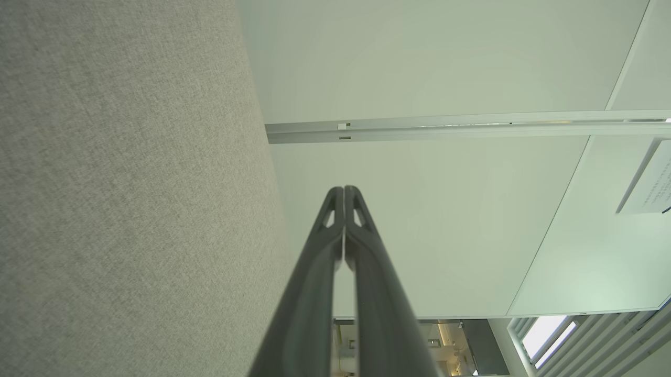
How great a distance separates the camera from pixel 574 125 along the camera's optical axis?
67.1 cm

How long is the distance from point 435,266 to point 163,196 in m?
1.016

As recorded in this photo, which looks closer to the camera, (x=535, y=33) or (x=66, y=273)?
(x=66, y=273)

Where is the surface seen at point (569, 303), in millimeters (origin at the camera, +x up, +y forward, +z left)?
(-555, 1053, -1001)

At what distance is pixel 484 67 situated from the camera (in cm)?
62.3

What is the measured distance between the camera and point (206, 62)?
24.9 centimetres

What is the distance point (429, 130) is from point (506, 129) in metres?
0.206

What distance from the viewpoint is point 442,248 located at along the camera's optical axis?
3.112 ft

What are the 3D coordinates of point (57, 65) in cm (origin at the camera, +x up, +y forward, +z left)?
(5.6, 11.9, 14.1)

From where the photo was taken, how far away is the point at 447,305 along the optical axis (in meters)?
1.103

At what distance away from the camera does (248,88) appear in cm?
36.5

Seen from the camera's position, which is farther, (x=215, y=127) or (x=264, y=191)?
(x=264, y=191)

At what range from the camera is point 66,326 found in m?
0.122

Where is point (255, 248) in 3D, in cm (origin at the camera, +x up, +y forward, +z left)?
(-10.1, 35.5, 11.4)

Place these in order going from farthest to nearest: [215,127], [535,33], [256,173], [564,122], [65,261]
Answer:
[564,122], [535,33], [256,173], [215,127], [65,261]

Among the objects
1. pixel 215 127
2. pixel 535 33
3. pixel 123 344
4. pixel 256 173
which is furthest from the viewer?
pixel 535 33

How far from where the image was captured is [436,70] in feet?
2.087

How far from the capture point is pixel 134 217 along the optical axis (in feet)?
0.540

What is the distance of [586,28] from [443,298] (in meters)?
1.017

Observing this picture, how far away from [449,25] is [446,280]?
2.981 ft

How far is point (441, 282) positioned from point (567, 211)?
509 mm

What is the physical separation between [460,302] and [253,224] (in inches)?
42.89

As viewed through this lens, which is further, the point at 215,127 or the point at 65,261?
the point at 215,127
